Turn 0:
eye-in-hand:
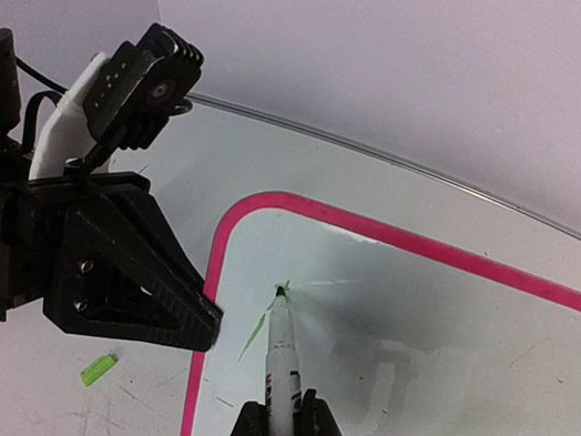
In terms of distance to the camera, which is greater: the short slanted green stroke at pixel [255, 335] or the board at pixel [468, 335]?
the short slanted green stroke
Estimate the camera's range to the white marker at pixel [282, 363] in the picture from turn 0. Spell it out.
one hundred seven millimetres
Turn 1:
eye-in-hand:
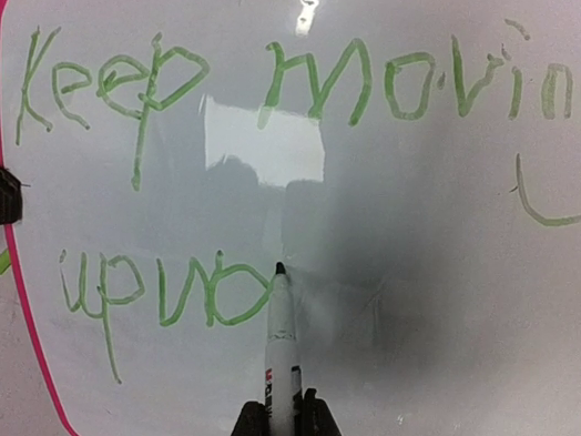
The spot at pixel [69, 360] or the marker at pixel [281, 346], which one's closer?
the marker at pixel [281, 346]
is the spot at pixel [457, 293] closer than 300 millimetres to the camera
yes
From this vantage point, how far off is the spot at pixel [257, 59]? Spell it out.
one hundred fourteen millimetres
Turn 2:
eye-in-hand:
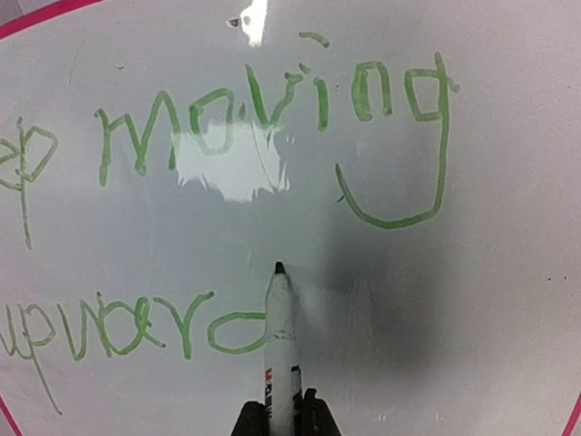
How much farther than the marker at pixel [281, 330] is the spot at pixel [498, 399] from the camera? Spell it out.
thirty-seven millimetres
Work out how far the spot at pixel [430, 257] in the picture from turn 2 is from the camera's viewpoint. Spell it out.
one hundred thirty millimetres
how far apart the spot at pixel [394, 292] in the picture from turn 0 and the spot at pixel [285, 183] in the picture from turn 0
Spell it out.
three hundred ninety-eight millimetres
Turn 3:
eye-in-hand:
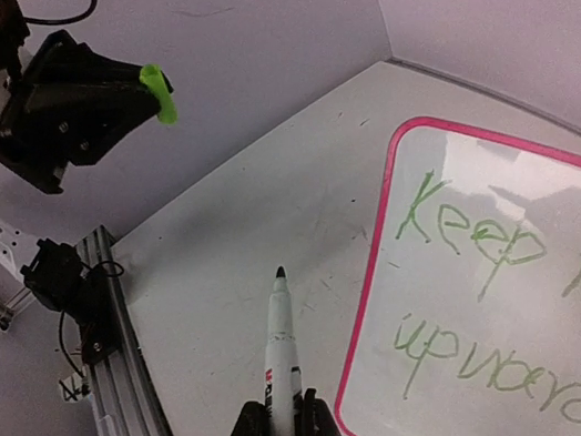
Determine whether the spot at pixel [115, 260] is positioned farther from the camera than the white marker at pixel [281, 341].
yes
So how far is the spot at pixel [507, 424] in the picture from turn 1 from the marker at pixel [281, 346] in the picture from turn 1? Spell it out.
one hundred twenty-seven millimetres
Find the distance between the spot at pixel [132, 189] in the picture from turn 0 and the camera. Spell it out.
one hundred eighty-four millimetres
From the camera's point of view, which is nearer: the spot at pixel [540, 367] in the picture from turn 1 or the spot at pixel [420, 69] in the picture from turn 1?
the spot at pixel [420, 69] in the picture from turn 1
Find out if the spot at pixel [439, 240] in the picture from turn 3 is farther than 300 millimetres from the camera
no
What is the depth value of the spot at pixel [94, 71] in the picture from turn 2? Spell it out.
one hundred nineteen millimetres
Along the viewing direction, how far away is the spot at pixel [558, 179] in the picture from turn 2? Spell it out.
one hundred eighteen millimetres
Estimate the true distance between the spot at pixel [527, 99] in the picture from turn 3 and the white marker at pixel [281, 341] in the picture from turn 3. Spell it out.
six hundred eighty-eight millimetres
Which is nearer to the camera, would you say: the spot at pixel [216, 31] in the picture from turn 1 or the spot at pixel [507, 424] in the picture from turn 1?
the spot at pixel [216, 31] in the picture from turn 1
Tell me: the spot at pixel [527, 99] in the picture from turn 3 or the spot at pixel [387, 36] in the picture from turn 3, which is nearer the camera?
the spot at pixel [527, 99] in the picture from turn 3
